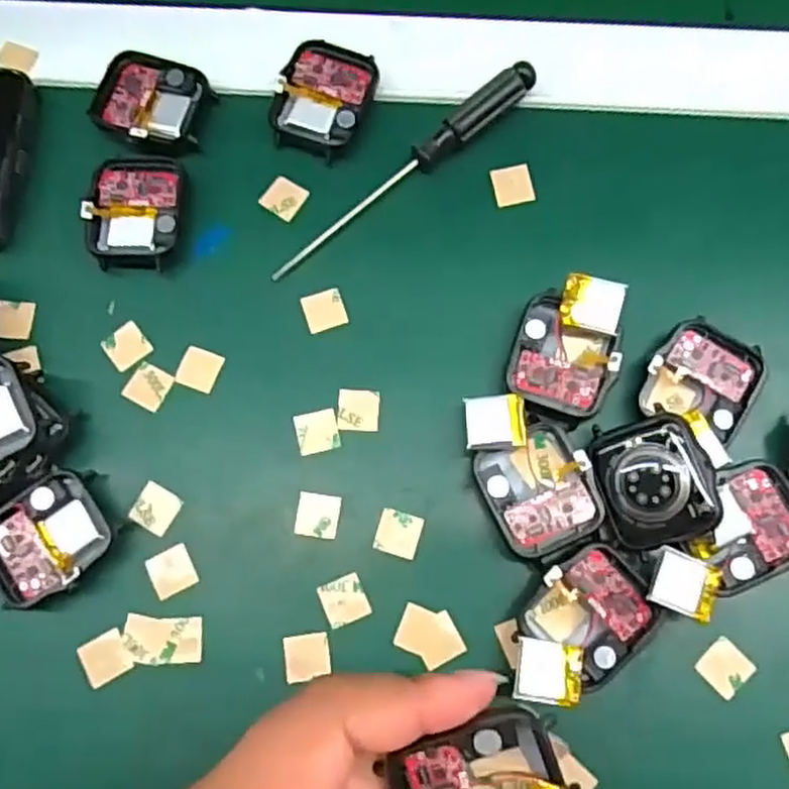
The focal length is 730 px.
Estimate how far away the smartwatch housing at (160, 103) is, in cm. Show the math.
Endpoints: (90, 103), (199, 146)
Real size: about 4.8 cm
Apparent size = sqrt((199 - 90)^2 + (146 - 103)^2) = 117 px
Depth = focal length * real size / apparent size = 730 * 4.8 / 117 = 29.9 cm
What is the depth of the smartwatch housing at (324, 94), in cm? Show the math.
Endpoints: (339, 46), (305, 149)
Real size: about 4.4 cm
Apparent size = sqrt((339 - 305)^2 + (149 - 46)^2) = 108 px
Depth = focal length * real size / apparent size = 730 * 4.4 / 108 = 29.7 cm
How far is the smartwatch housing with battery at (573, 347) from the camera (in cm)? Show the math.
Endpoints: (593, 276), (552, 414)
Real size: about 5.3 cm
Apparent size = sqrt((593 - 552)^2 + (414 - 276)^2) = 144 px
Depth = focal length * real size / apparent size = 730 * 5.3 / 144 = 26.9 cm
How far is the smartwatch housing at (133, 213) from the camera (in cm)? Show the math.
Endpoints: (133, 158), (133, 267)
Real size: about 4.3 cm
Apparent size = 267 - 158 = 109 px
Depth = focal length * real size / apparent size = 730 * 4.3 / 109 = 28.8 cm
